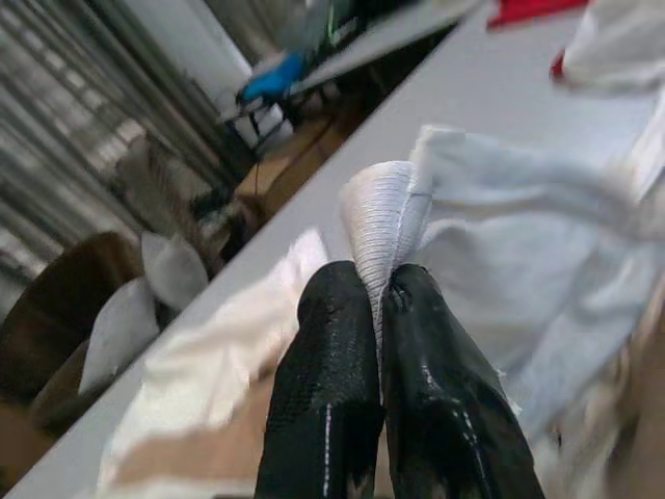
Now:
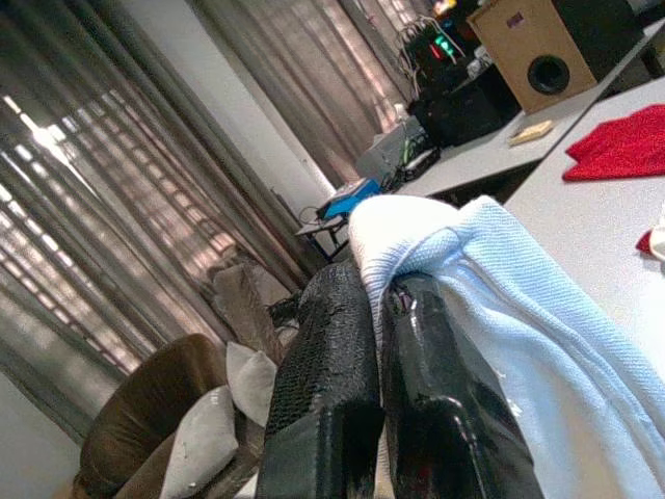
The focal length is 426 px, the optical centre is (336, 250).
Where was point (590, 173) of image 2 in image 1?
[512, 12]
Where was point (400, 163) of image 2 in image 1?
[324, 35]
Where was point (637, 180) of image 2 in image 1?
[559, 16]
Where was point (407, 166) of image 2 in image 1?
[332, 38]
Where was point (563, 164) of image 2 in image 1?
[486, 12]
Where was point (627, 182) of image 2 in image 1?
[549, 20]
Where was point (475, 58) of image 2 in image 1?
out of view
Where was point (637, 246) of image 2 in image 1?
[552, 70]
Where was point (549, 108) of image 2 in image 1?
out of view
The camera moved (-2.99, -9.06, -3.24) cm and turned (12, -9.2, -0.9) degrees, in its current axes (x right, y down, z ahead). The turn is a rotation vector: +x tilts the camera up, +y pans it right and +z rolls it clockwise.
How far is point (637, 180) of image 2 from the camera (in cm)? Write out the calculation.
In image 1: (559, 16)
Lens distortion: small
With the camera's turn undone = (559, 16) rotated by (-12, 9.2, 0.9) degrees = (632, 109)
Shift in y = 109 − 180 = -71 px
Pixels from centre = 109 − 250 = -141 px
Depth = (focal length × move down − pixels from centre × move ahead) / shift = (426 × (-9.06) − (-141) × (-3.24)) / (-71) = (-3859.56 − 456.84) / (-71) = -4316.4 / (-71) = 60.8 cm
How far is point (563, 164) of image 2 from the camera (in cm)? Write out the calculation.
In image 1: (486, 12)
Lens distortion: small
With the camera's turn undone = (486, 12) rotated by (-12, 9.2, 0.9) degrees = (553, 109)
Shift in y = 109 − 164 = -55 px
Pixels from centre = 109 − 250 = -141 px
Depth = (focal length × move down − pixels from centre × move ahead) / shift = (426 × (-9.06) − (-141) × (-3.24)) / (-55) = (-3859.56 − 456.84) / (-55) = -4316.4 / (-55) = 78.5 cm
